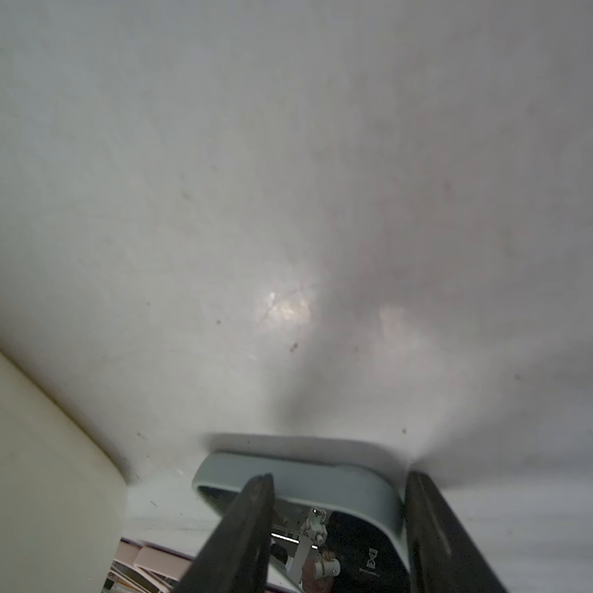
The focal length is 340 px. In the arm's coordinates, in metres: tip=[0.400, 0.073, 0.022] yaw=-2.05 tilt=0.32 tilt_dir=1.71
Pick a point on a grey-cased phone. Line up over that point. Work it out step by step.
Grey-cased phone: at (303, 471)
Spot straight below the gripper: (342, 495)
Error right in the picture ≈ -0.012 m
Error up in the picture ≈ -0.002 m
Picture right, in the arm's axes = (cos(yaw), sin(yaw)) = (cos(-2.05), sin(-2.05)) = (-0.461, -0.887)
Picture up, in the arm's axes = (-sin(yaw), cos(yaw)) = (0.887, -0.461)
Move = error right * picture right + error up * picture up = -0.012 * (-0.461, -0.887) + (-0.002) * (0.887, -0.461) = (0.004, 0.012) m
Target = tip + move = (0.400, 0.073) + (0.004, 0.012) = (0.404, 0.085) m
Distance to move = sqrt(0.004^2 + 0.012^2) = 0.013 m
Lined up to begin with (within 0.02 m)? 0.013 < 0.02, so yes
